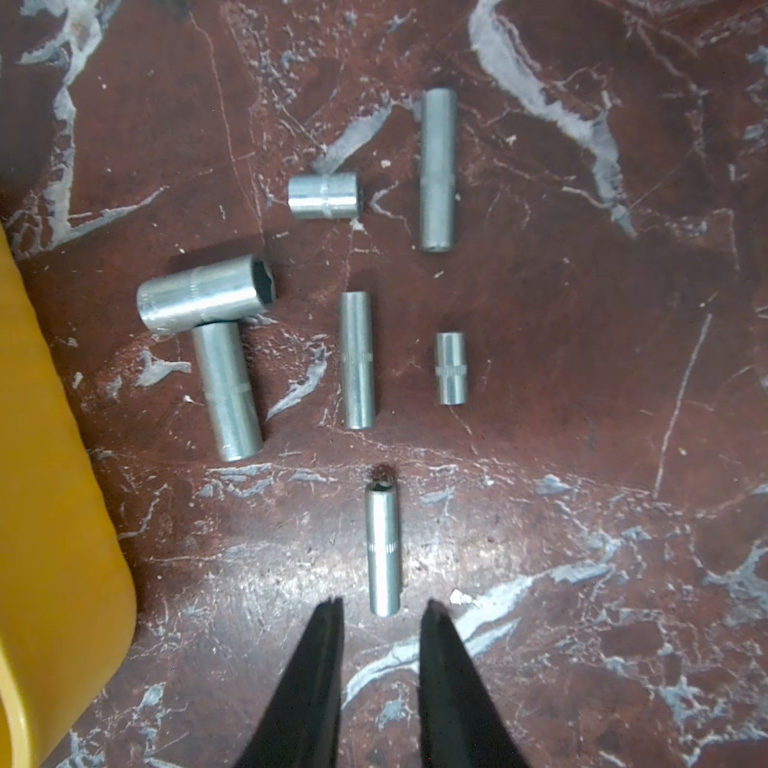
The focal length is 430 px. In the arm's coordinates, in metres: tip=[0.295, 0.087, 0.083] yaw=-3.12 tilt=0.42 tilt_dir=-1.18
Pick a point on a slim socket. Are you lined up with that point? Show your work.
Slim socket: at (383, 544)
Spot straight below the gripper: (410, 502)
Gap right in the picture ≈ -0.009 m
Gap up in the picture ≈ -0.012 m
Picture right, in the arm's axes = (cos(yaw), sin(yaw)) = (cos(-3.12), sin(-3.12)) = (-1.000, -0.022)
Picture up, in the arm's axes = (-sin(yaw), cos(yaw)) = (0.022, -1.000)
Move = gap right × picture right + gap up × picture up = -0.009 × (-1.000, -0.022) + (-0.012) × (0.022, -1.000) = (0.009, 0.012) m
Goal = tip + move = (0.295, 0.087) + (0.009, 0.012) = (0.304, 0.099) m
Length of the move = √(0.009² + 0.012²) = 0.015 m
Lined up (within 0.02 m)? 0.015 < 0.02, so yes
